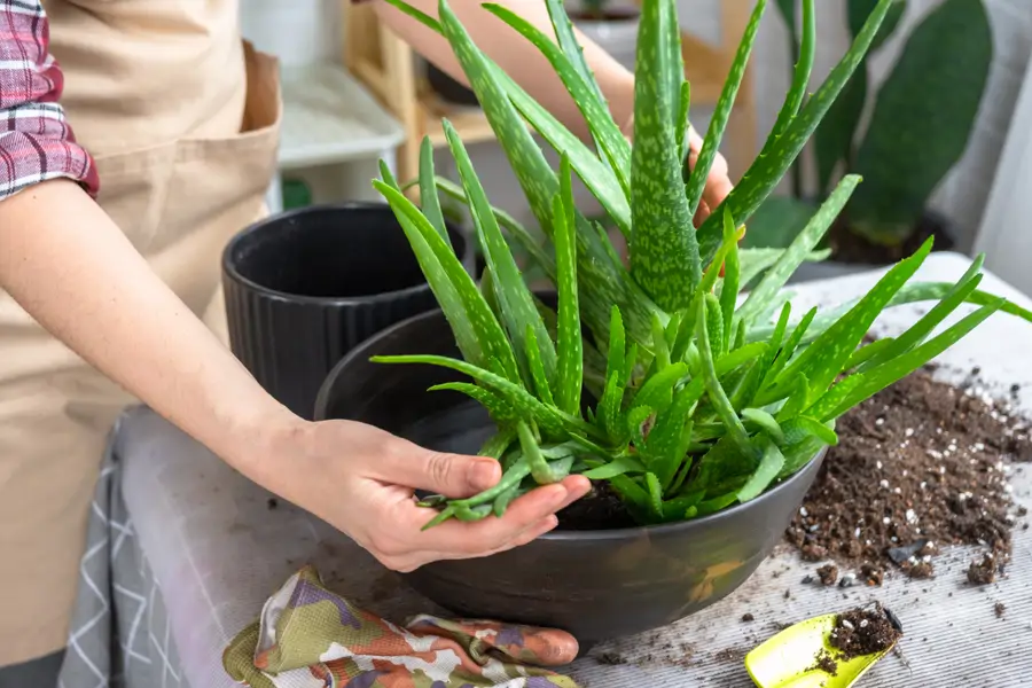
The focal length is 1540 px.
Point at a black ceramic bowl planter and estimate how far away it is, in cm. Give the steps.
Position in the image: (556, 559)
Edge pixels: (322, 387), (718, 600)
Size in the image = sqrt((718 - 322)**2 + (600 - 387)**2) = 450 px
Physical size ~ 23.2 cm
Distance = focal length * physical size / size in the image = 1540 * 23.2 / 450 = 79.4 cm
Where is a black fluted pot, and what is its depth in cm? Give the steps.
Position in the image: (319, 292)
Edge pixels: (234, 352), (452, 226)
Size in the image = sqrt((452 - 234)**2 + (352 - 226)**2) = 252 px
Physical size ~ 16.6 cm
Distance = focal length * physical size / size in the image = 1540 * 16.6 / 252 = 101.4 cm
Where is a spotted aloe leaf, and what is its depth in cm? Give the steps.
Position in the image: (502, 266)
Edge pixels: (445, 122), (550, 383)
Size in the image = sqrt((550 - 445)**2 + (383 - 122)**2) = 281 px
Physical size ~ 15.1 cm
Distance = focal length * physical size / size in the image = 1540 * 15.1 / 281 = 82.8 cm
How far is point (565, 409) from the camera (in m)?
0.800
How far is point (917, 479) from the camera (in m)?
0.962
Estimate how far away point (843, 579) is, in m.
0.891
